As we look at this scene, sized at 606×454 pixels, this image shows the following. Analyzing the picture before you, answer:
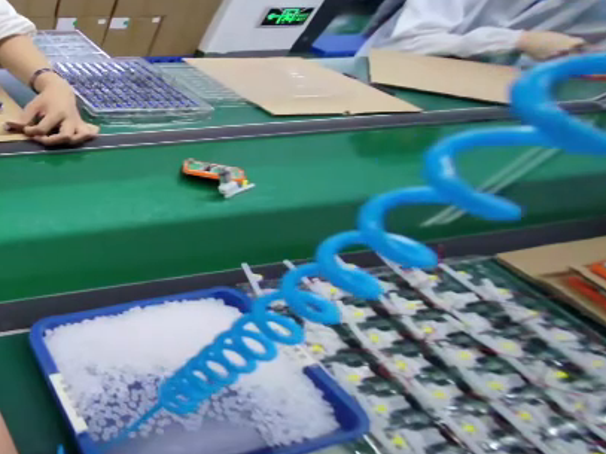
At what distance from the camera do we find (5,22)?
2.211 ft

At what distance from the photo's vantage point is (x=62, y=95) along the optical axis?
66.6 cm

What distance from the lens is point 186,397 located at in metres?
0.412

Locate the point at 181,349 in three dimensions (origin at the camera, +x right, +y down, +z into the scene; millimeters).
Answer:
(-86, 142, 438)

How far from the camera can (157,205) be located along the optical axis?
64.3 cm

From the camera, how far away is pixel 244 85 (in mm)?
1082

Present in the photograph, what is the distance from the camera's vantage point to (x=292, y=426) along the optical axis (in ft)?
1.459

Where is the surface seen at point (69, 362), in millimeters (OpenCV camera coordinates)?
(-160, 154, 371)

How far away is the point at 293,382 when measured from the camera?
472mm

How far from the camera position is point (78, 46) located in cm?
140.7

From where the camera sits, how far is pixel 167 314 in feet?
1.490
